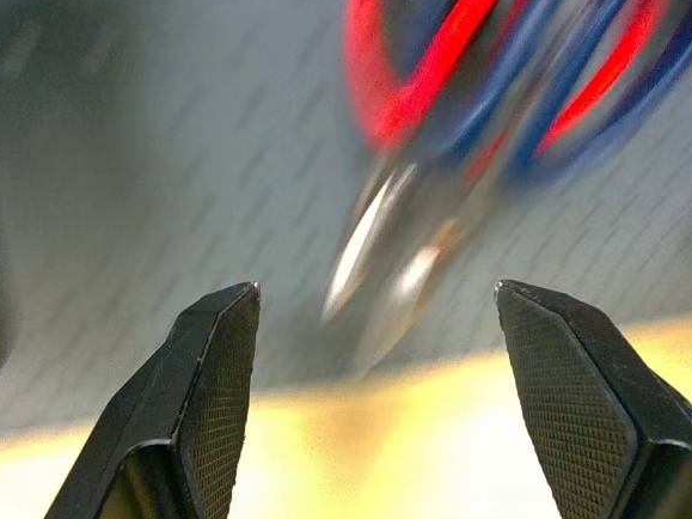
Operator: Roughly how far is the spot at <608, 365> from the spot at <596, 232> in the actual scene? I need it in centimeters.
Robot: 22 cm
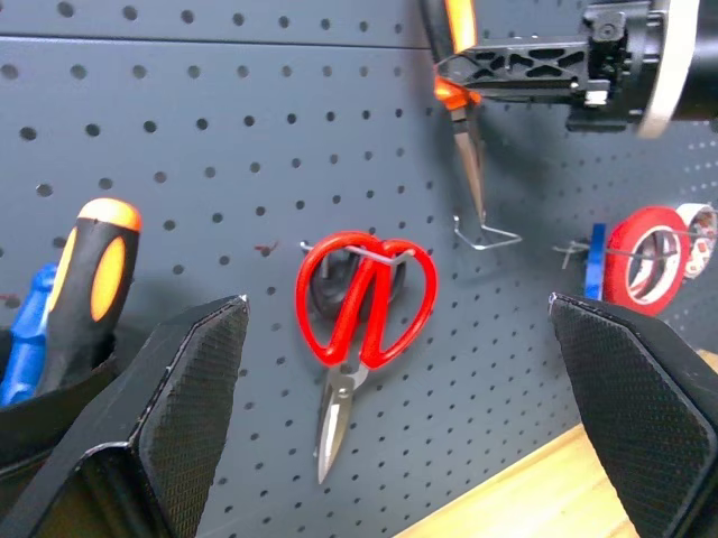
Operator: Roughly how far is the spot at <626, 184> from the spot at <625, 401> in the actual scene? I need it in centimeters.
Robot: 40 cm
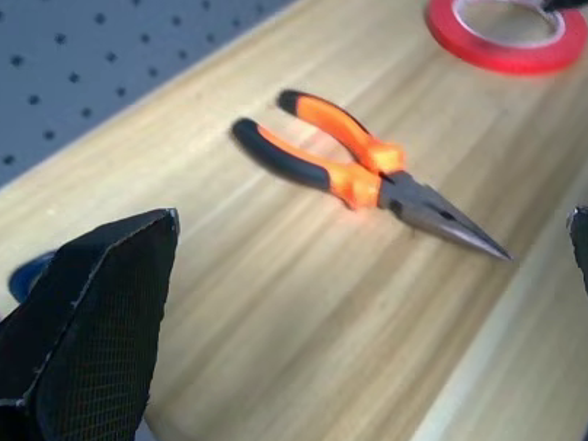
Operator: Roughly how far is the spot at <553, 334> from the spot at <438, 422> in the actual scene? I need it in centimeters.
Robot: 7 cm
